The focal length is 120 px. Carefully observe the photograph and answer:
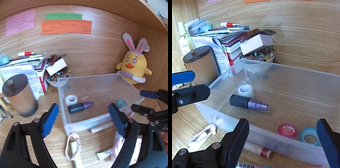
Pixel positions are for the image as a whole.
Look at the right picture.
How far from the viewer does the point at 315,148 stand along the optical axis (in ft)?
0.374

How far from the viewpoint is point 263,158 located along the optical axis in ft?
0.605

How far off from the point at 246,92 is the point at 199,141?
5.97 inches

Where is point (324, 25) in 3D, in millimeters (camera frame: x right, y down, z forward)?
(168, -156, 261)

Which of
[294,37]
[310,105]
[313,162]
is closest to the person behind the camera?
[313,162]

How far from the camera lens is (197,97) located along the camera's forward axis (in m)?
0.133

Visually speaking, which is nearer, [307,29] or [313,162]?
[313,162]

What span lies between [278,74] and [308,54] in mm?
130

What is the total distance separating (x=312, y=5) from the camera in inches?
9.70

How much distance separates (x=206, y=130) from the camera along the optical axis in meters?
0.247

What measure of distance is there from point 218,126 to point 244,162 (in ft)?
0.310

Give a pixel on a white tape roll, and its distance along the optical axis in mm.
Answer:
(245, 90), 296 mm

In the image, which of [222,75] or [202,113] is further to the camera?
[222,75]

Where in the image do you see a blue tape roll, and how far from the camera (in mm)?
[310, 136], 183 mm

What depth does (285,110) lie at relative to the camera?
0.841 feet

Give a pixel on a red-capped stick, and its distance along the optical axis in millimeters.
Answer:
(259,150), 183 millimeters

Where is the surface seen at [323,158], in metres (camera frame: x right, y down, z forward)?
(0.085, 0.100, 0.126)

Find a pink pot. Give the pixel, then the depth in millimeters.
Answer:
(288, 131), 198 millimeters

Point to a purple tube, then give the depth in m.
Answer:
[249,104], 0.252 m

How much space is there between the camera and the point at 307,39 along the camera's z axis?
1.019 feet

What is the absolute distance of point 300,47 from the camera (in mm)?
336

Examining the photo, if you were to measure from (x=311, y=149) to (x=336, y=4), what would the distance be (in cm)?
31.5
